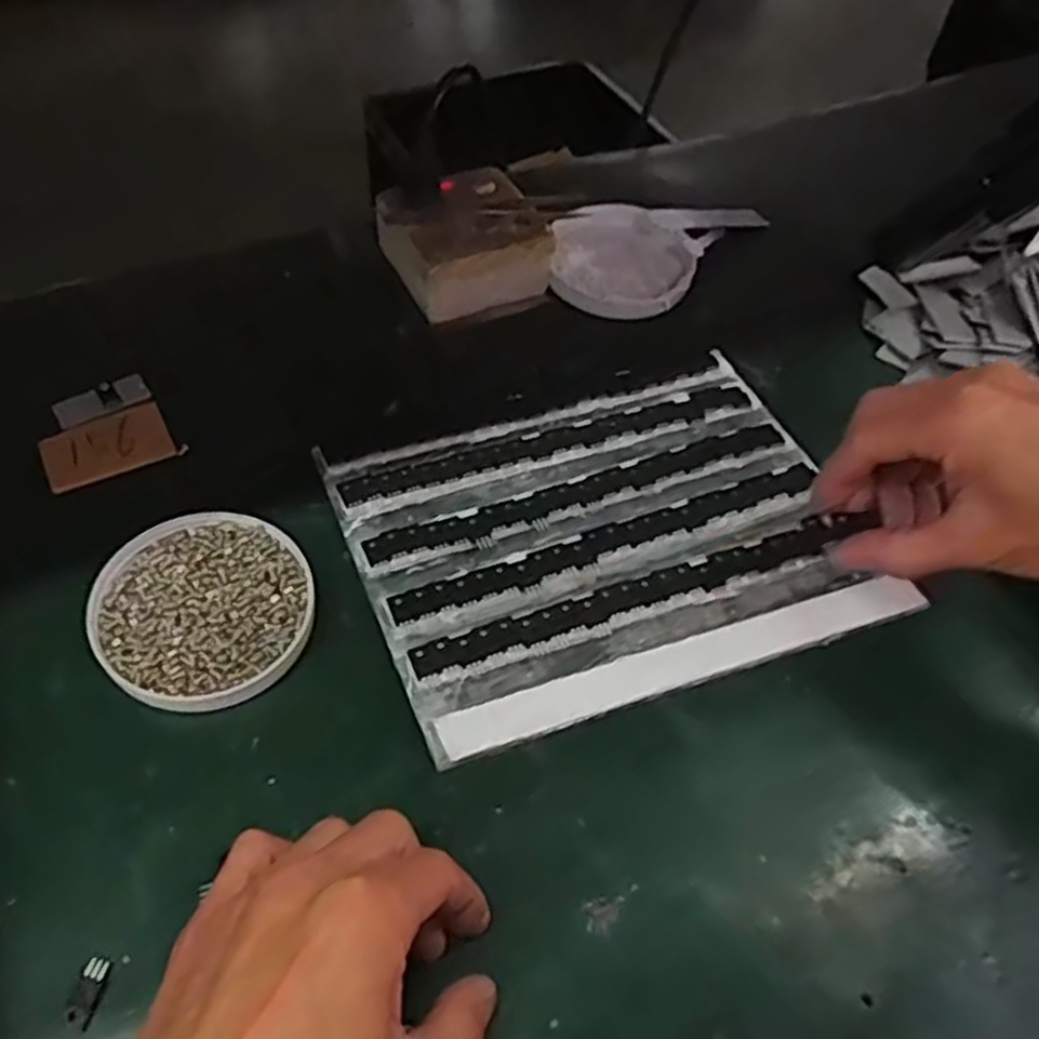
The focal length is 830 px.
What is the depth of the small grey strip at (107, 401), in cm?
46.9
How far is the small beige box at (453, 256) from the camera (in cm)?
53.0
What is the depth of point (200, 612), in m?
0.38
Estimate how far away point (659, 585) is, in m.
0.40
